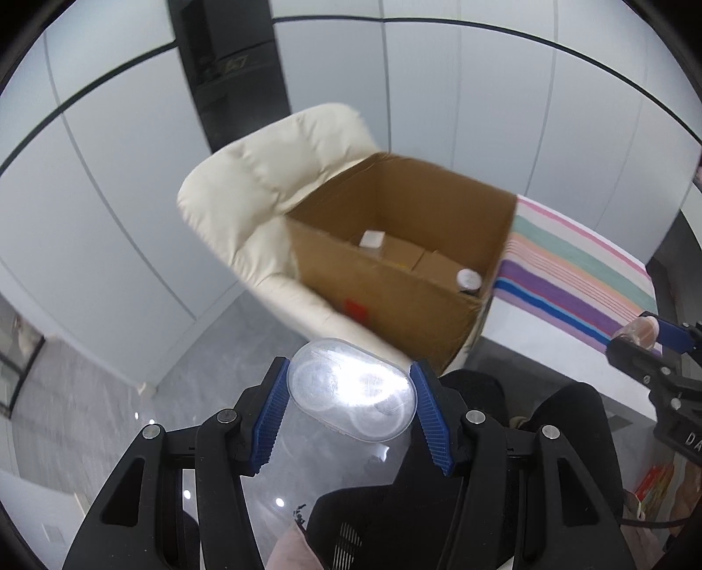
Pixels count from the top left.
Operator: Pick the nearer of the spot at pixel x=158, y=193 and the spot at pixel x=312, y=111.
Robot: The spot at pixel x=312, y=111.
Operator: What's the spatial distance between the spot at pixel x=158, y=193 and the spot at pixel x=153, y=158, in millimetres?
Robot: About 111mm.
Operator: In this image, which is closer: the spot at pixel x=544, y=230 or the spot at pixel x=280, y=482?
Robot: The spot at pixel x=544, y=230.
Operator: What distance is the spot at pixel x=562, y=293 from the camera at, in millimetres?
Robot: About 450mm.
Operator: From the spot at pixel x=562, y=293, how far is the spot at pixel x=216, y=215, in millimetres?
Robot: About 698mm.
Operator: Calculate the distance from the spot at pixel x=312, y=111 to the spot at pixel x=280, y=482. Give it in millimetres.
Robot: About 1024mm.
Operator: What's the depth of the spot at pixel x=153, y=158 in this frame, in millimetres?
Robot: About 536mm.
